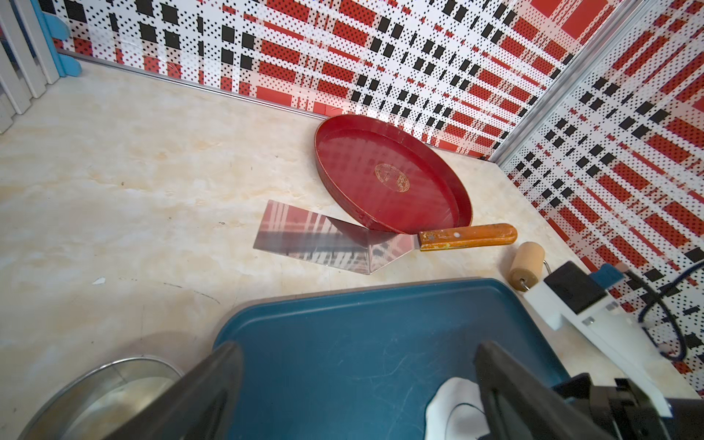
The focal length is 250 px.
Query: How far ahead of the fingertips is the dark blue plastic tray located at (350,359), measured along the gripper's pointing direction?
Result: 7.8 cm or so.
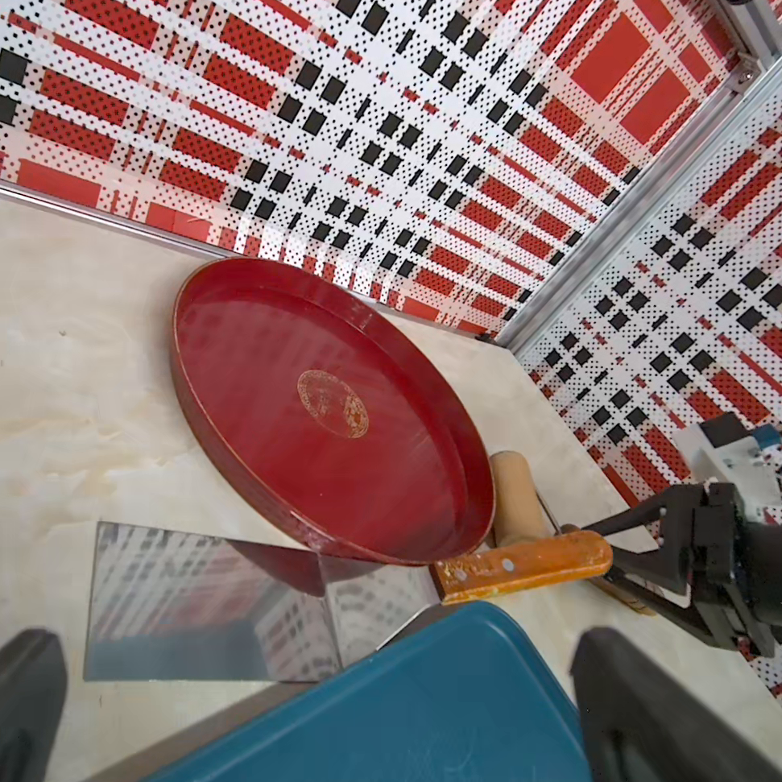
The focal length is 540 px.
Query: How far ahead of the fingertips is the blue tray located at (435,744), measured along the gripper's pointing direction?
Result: 10.7 cm or so.
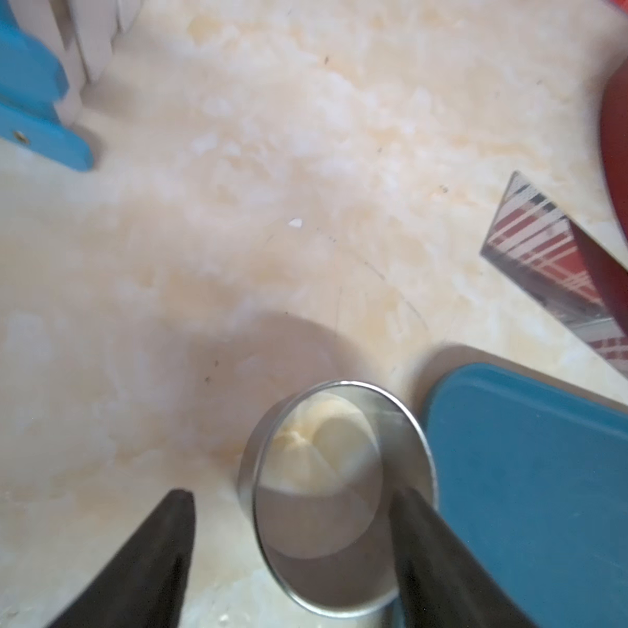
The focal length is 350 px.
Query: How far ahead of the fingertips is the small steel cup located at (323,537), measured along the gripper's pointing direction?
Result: 2.8 cm or so.
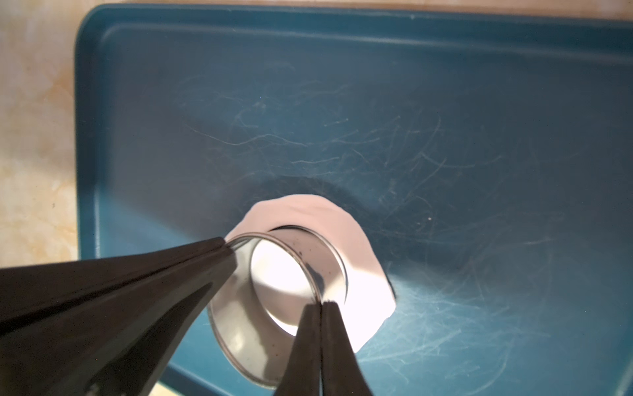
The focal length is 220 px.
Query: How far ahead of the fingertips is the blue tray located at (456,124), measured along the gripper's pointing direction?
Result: 5.3 cm or so.
